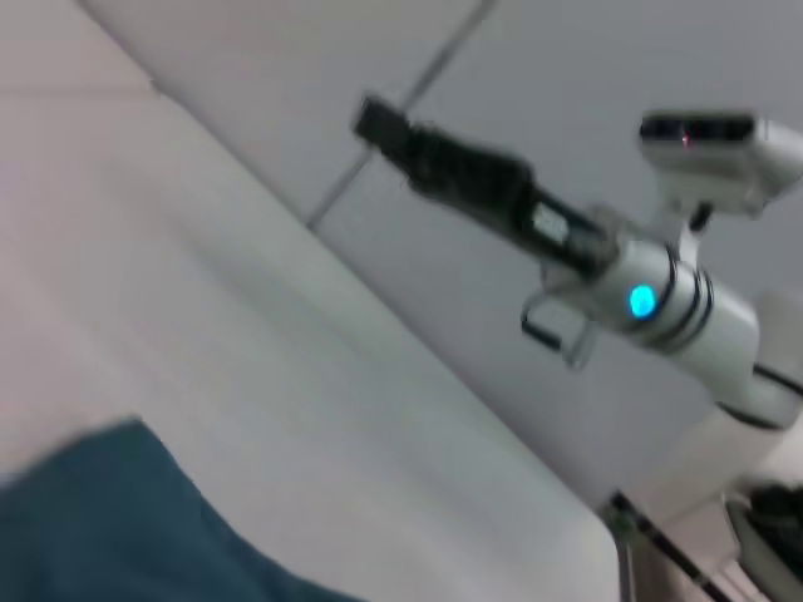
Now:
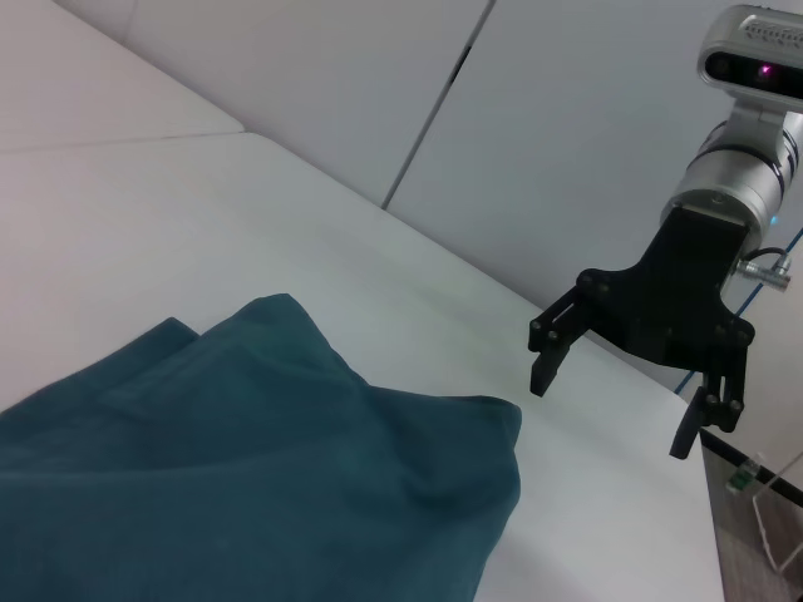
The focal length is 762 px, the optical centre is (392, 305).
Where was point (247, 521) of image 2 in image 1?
out of view
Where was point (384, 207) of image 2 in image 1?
[310, 226]
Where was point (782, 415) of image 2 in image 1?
[674, 472]
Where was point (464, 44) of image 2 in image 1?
[444, 57]
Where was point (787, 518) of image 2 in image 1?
[655, 570]
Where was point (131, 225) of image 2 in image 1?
out of view
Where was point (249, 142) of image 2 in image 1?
[155, 111]
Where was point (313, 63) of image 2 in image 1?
[256, 30]
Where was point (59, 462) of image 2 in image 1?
out of view
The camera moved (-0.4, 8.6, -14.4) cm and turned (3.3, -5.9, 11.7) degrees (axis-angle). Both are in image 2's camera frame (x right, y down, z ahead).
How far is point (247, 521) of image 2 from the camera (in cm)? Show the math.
Match in image 1: out of view, so can't triangulate
Depth: about 34.3 cm
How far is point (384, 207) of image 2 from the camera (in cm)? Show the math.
Match in image 1: (310, 226)
Lens distortion: small
With the camera's turn undone = (310, 226) rotated by (-3.3, 5.9, -11.7) degrees = (379, 280)
Disparity in y = 280 - 207 = 73 px
Pixels from centre = 280 - 305 = -25 px
Depth = (focal length * move down - pixels from centre * move ahead) / disparity = (762 * 8.6 - (-25) * (-14.4)) / 73 = (6553.2 - 360) / 73 = 6193.2 / 73 = 84.8 cm
